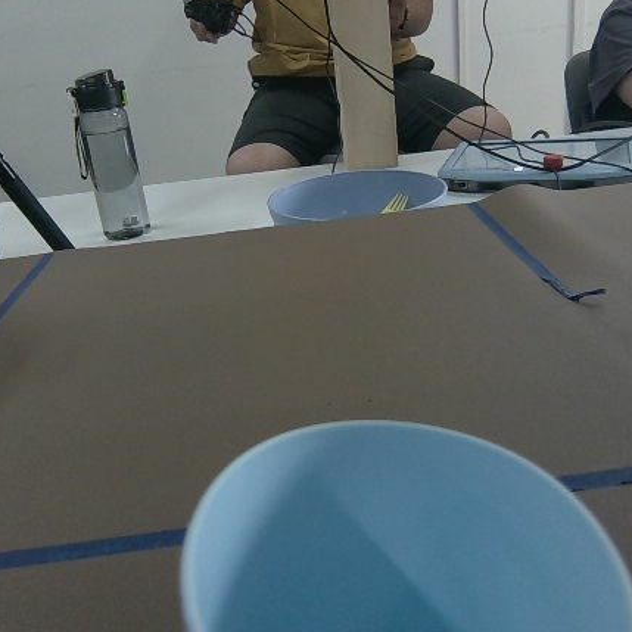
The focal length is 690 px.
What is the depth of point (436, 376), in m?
0.379
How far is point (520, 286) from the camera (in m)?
0.474
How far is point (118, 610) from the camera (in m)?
0.252
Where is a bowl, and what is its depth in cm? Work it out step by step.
Pixel: (349, 193)
Endpoints: (268, 204), (443, 183)
Size in the image = √((443 − 268)² + (204 − 183)²) = 176 px
True size ≈ 19.6 cm
Depth = focal length × true size ÷ size in the image = 690 × 19.6 ÷ 176 = 76.8 cm
